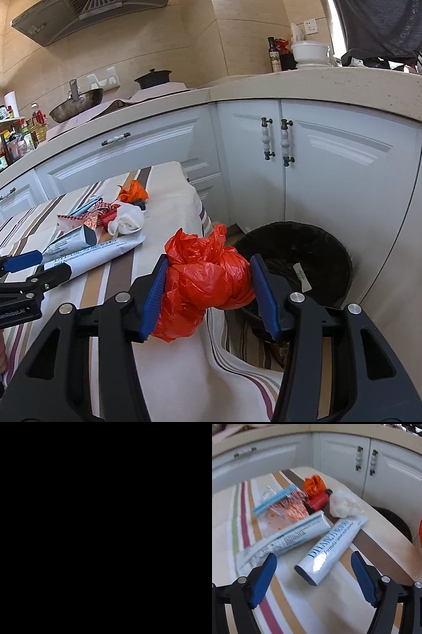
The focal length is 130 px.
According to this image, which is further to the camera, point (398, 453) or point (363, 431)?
point (363, 431)

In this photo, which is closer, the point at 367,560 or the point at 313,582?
the point at 313,582

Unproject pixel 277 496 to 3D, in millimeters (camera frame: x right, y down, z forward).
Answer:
(-64, -54, 192)

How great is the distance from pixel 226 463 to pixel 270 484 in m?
0.379

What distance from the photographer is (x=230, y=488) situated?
1.029 ft

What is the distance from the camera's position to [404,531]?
1.406 feet

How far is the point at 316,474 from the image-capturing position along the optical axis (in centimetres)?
34.4

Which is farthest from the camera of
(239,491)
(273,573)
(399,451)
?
(399,451)

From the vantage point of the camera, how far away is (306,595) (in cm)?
11.7

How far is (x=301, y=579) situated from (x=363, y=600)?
0.235ft

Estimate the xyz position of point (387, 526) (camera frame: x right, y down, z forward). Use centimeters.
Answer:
(11.6, -0.2, 18.3)

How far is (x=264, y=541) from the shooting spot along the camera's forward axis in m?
0.130

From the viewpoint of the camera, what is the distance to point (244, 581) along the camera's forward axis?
68 millimetres

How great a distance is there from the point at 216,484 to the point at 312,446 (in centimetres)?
60.8

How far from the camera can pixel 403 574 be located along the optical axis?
4.86 inches

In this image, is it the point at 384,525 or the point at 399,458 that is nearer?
the point at 384,525

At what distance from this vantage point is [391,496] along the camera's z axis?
45.1cm

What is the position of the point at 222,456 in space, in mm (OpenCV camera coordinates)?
(-440, -331, 378)

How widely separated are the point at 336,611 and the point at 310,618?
0.026m

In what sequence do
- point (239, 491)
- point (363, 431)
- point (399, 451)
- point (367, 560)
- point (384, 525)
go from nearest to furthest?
point (367, 560) < point (384, 525) < point (239, 491) < point (399, 451) < point (363, 431)

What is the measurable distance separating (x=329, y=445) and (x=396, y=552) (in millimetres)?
646

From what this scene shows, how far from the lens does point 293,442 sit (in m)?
0.575

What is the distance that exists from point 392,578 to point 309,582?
100 mm
